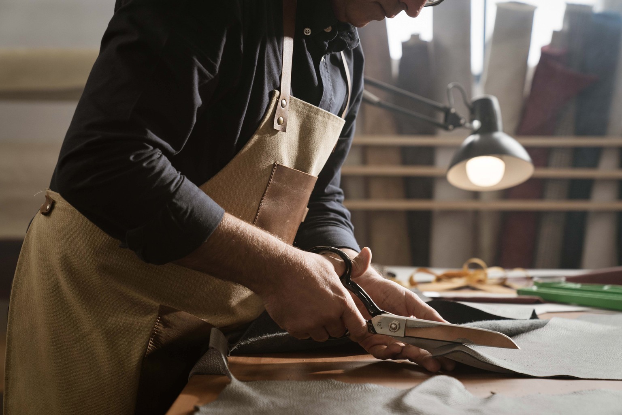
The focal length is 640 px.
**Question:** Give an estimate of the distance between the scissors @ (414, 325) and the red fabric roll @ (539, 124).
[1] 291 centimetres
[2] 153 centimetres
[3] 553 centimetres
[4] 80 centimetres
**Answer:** 2

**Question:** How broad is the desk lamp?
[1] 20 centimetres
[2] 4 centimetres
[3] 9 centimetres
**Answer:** 1

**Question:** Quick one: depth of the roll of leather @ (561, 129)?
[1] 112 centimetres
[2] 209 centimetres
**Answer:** 2

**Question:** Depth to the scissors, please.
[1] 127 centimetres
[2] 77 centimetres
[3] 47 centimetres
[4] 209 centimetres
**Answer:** 2

